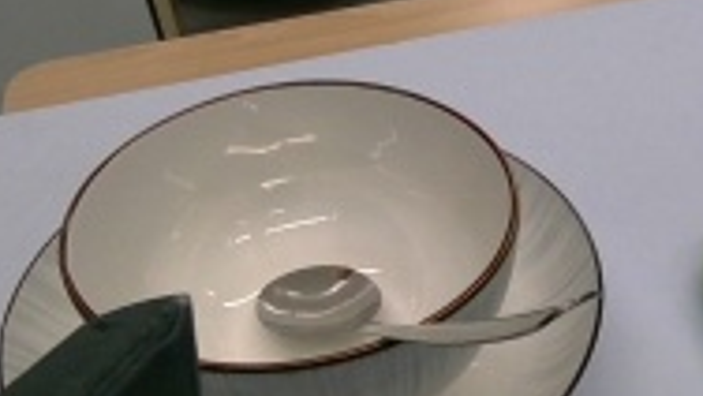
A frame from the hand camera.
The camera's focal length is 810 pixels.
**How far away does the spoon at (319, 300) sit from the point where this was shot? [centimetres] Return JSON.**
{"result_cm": 24.0}

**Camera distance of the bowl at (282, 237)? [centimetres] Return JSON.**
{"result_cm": 25.2}

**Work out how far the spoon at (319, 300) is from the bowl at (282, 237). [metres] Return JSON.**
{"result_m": 0.025}

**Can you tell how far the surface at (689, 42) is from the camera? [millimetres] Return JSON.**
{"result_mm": 403}

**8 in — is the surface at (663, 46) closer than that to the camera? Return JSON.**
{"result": false}

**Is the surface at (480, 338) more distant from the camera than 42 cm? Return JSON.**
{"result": false}

